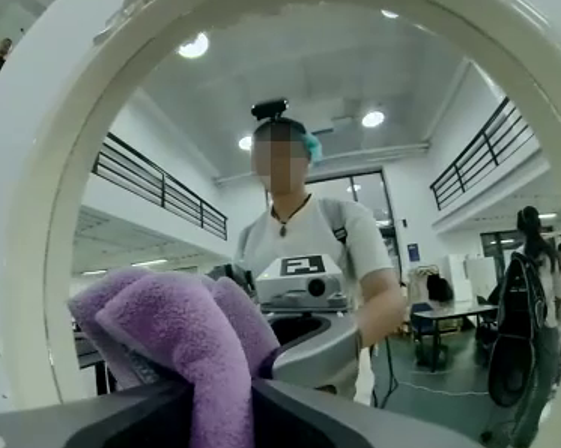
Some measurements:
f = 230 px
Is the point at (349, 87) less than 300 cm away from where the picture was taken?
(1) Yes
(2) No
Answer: 2
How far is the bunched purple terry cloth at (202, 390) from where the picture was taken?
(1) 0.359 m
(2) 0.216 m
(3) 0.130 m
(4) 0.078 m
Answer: 4
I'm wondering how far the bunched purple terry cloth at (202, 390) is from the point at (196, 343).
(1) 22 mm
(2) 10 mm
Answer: 1
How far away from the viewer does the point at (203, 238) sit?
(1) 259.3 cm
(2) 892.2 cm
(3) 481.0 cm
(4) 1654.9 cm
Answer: 3
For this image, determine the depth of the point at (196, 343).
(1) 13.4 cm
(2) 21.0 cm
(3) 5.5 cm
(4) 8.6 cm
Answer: 4
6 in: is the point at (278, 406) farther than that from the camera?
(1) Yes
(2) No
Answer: 2
